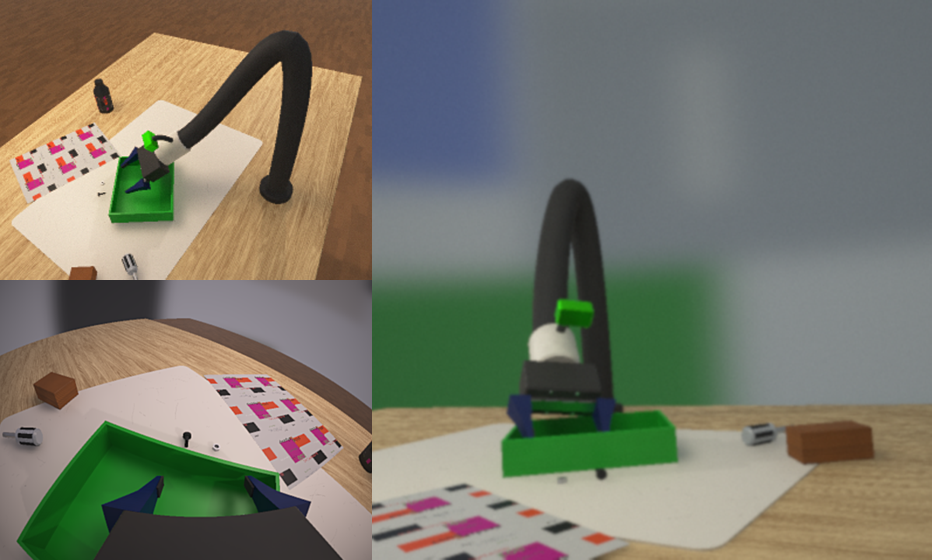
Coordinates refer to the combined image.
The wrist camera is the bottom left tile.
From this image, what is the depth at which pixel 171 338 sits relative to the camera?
592mm

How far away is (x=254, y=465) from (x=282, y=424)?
4.83 inches

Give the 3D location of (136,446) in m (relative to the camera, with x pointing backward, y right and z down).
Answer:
(-0.187, -0.056, 0.030)

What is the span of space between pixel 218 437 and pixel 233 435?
25 mm

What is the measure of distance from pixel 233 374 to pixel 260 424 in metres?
0.181

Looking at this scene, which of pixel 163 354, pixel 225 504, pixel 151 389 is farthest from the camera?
pixel 163 354

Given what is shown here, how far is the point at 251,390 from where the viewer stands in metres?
0.361

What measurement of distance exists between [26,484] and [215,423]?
28.7 centimetres

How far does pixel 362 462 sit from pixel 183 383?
43.3cm

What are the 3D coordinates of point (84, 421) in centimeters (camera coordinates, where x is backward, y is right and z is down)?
(-23.0, -15.5, 0.5)

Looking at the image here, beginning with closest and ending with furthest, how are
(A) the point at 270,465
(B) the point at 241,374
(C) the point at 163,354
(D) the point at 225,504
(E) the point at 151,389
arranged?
1. (D) the point at 225,504
2. (A) the point at 270,465
3. (E) the point at 151,389
4. (B) the point at 241,374
5. (C) the point at 163,354

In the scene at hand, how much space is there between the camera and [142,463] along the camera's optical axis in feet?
0.632

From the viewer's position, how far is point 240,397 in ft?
1.088

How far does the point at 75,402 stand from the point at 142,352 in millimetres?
261

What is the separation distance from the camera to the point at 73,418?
23.0cm

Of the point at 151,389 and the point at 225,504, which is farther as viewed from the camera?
the point at 151,389

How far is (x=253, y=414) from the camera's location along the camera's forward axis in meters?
0.294

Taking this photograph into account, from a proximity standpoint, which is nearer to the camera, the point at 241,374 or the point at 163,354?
the point at 241,374

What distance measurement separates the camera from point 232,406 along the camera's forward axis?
304mm

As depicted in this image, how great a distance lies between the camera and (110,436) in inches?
7.58

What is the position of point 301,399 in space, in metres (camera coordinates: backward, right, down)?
(-0.374, 0.303, -0.048)

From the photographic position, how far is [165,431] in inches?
9.44
